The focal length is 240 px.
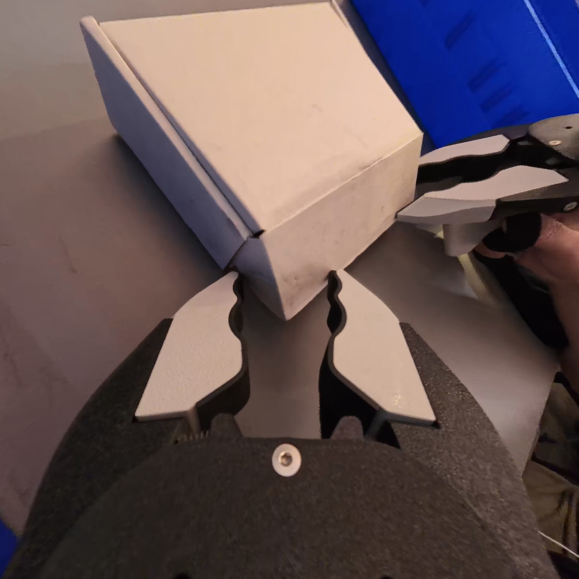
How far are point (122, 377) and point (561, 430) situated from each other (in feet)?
7.657

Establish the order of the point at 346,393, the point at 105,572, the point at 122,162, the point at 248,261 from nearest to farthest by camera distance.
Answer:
the point at 105,572
the point at 346,393
the point at 248,261
the point at 122,162

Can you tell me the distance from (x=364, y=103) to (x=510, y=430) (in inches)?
11.88

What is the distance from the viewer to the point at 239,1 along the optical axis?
8.10 inches

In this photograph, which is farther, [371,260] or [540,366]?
[540,366]

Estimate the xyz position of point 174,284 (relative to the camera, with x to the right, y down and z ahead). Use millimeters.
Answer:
(-65, -3, 138)

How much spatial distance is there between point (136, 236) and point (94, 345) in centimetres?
6.0

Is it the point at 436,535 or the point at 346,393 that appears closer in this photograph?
the point at 436,535

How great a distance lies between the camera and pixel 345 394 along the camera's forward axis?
6.8 centimetres

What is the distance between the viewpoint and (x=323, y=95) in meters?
0.131

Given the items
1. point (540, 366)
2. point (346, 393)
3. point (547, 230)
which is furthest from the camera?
point (540, 366)

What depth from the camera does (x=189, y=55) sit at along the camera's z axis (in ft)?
0.353

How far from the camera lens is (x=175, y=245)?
14.3cm

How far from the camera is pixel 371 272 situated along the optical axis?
0.200 metres

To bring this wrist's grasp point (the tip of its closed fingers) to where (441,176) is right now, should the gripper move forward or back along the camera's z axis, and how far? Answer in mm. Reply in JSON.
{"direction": "forward", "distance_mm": 61}

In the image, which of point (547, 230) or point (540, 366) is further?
point (540, 366)

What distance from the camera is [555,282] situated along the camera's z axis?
0.767ft

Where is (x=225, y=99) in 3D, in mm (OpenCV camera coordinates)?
(-29, -85, 109)

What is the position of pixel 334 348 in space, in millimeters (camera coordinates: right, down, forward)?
(15, 20, 80)

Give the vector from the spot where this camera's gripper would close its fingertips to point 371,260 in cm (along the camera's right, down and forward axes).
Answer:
(6.9, -1.6, 5.9)

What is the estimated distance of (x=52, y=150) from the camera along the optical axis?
128mm

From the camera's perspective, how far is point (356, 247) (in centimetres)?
15.6

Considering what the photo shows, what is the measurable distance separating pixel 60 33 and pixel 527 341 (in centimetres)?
46.8

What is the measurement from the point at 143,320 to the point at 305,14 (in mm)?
195

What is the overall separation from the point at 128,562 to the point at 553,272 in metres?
0.319

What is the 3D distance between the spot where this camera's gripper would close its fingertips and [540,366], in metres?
0.322

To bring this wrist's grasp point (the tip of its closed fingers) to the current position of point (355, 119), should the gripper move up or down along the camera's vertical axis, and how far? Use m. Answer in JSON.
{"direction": "up", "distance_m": 0.087}
